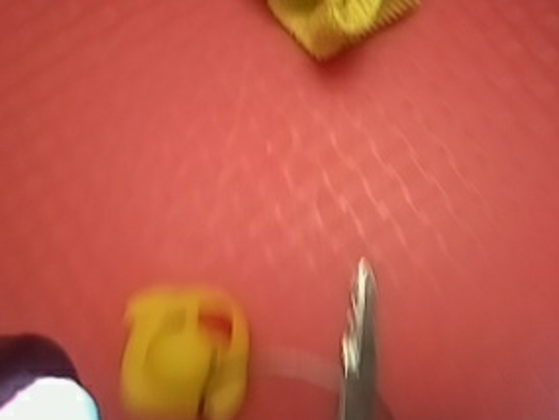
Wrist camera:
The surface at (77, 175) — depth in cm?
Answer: 18.8
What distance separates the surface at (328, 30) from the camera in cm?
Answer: 16.6
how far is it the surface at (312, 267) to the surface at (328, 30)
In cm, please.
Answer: 6.5
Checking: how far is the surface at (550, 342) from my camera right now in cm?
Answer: 17.7
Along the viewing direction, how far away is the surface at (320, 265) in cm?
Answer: 18.2
